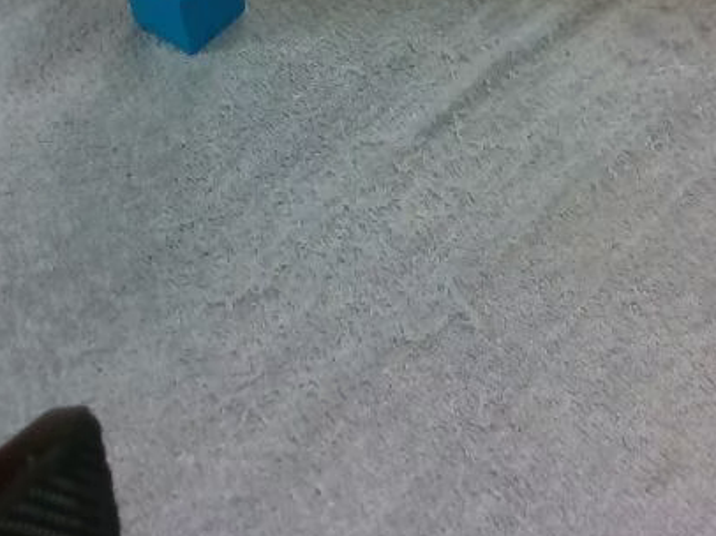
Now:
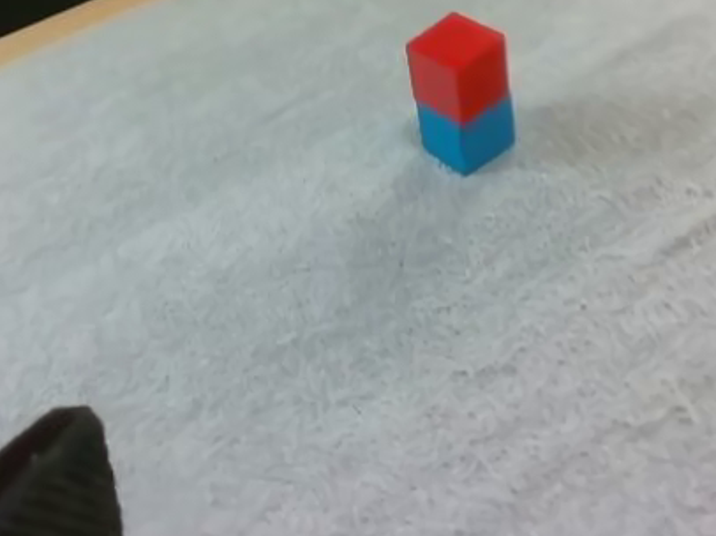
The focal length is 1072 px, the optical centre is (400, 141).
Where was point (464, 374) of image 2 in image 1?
[221, 305]
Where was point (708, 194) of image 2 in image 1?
[464, 59]
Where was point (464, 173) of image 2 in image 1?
[190, 52]
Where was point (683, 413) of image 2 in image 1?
[463, 319]
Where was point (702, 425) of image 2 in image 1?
[485, 331]
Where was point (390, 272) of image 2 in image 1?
[115, 186]
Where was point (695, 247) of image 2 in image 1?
[457, 124]
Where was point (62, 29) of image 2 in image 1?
out of view
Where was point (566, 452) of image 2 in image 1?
[345, 382]
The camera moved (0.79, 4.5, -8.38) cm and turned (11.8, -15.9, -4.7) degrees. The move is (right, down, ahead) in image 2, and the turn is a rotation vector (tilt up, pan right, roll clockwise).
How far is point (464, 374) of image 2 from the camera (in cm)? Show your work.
Match in image 1: (221, 305)
Lens distortion: small
With the camera's turn undone = (221, 305) rotated by (-11.8, 15.9, 4.7) degrees = (497, 536)
Disparity in y = 536 - 374 = 162 px
Pixels from centre = 536 - 141 = 395 px
Depth = (focal length × move down - pixels from centre × move ahead) / disparity = (1072 × 4.5 - 395 × (-8.38)) / 162 = (4824 - (-3310.1)) / 162 = 8134.1 / 162 = 50.2 cm
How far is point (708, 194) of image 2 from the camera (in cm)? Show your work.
Match in image 1: (464, 59)
Lens distortion: small
With the camera's turn undone = (464, 59) rotated by (-11.8, 15.9, 4.7) degrees = (776, 302)
Disparity in y = 302 - 194 = 108 px
Pixels from centre = 302 - 141 = 161 px
Depth = (focal length × move down - pixels from centre × move ahead) / disparity = (1072 × 4.5 - 161 × (-8.38)) / 108 = (4824 - (-1349.18)) / 108 = 6173.18 / 108 = 57.2 cm
